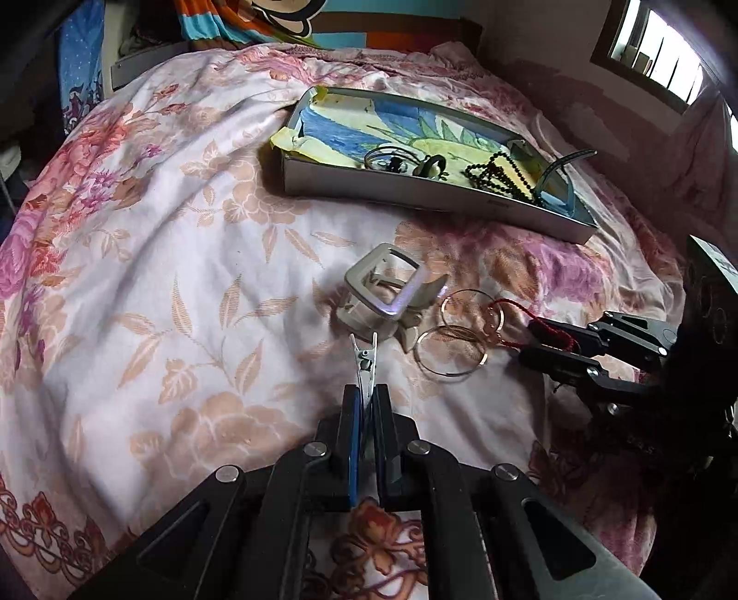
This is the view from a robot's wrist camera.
<question>What's the depth to pixel (294, 469)?
a. 7.0 centimetres
b. 14.1 centimetres</question>
<answer>a</answer>
<question>How far into the scene is pixel (213, 233), counting from the camera?
a. 7.9 centimetres
b. 28.3 centimetres
c. 15.0 centimetres
d. 53.5 centimetres</question>
<answer>c</answer>
<question>Tell me the distance between the camera and pixel (400, 162).
a. 40.4 centimetres
b. 24.2 centimetres</question>
<answer>b</answer>
